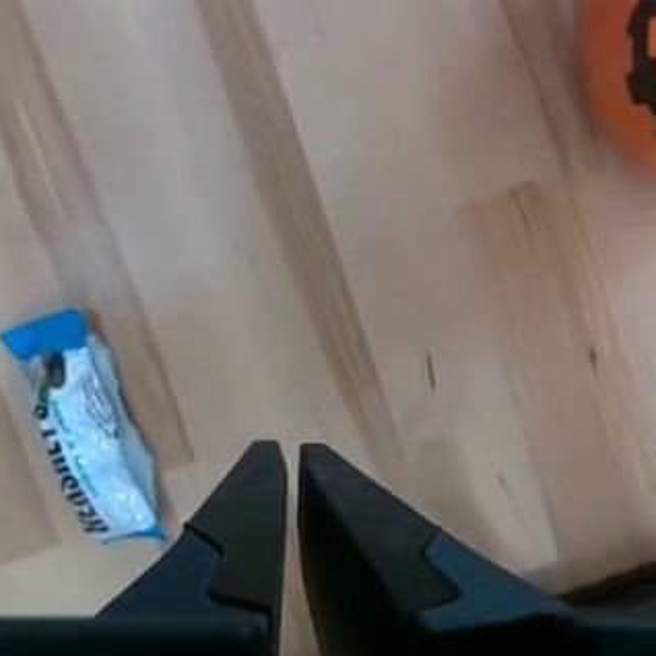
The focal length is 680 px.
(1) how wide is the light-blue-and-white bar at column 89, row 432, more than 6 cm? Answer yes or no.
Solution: no
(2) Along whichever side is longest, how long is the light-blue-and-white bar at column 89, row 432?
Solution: 82 mm
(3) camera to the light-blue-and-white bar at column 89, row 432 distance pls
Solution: 228 mm
